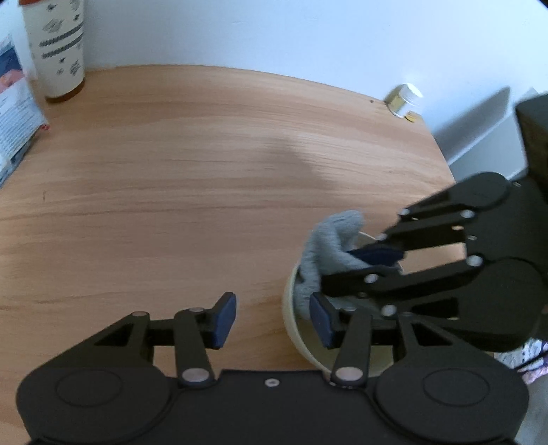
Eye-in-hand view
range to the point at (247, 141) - 33.9 cm
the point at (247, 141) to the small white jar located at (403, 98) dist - 38.9 cm
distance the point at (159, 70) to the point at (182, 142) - 17.6 cm
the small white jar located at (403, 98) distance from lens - 48.3 cm
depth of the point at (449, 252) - 37.8 cm
